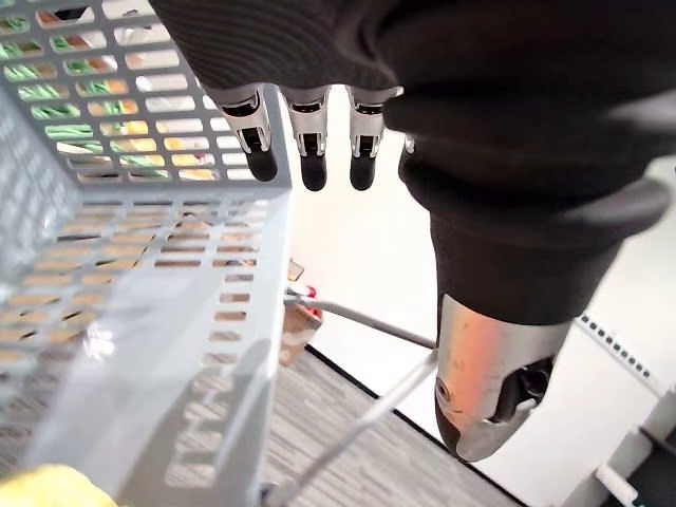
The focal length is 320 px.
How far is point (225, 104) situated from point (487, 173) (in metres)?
0.094

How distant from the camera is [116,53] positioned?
20.7 centimetres

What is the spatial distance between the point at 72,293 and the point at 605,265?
29.3cm

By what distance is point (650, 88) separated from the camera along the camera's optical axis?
0.044 m

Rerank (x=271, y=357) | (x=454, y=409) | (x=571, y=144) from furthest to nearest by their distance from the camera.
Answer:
(x=271, y=357)
(x=454, y=409)
(x=571, y=144)

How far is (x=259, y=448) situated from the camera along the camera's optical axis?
0.130 meters

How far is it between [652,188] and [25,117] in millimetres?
357

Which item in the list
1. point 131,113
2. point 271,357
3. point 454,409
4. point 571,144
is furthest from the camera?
point 131,113

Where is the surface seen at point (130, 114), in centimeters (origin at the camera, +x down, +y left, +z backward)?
(-10.9, 15.9, -23.5)

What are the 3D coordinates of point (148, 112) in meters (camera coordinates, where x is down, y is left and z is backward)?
(-0.113, 0.149, -0.240)

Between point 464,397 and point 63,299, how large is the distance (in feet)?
0.860

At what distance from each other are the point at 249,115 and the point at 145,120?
0.553 ft

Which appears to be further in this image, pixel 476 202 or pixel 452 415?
pixel 452 415

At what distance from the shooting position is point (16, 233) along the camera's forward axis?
0.762ft

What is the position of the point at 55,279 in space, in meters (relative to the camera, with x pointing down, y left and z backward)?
(0.012, 0.213, -0.233)

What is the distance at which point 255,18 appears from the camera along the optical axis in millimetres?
66

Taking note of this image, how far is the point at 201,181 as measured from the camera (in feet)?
0.924

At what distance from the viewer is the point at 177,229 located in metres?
0.255

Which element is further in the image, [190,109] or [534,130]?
[190,109]

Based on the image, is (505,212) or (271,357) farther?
(271,357)

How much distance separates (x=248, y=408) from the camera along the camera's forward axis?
0.467 ft

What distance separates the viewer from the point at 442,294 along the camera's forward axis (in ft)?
0.301

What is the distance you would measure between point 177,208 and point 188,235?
0.037m
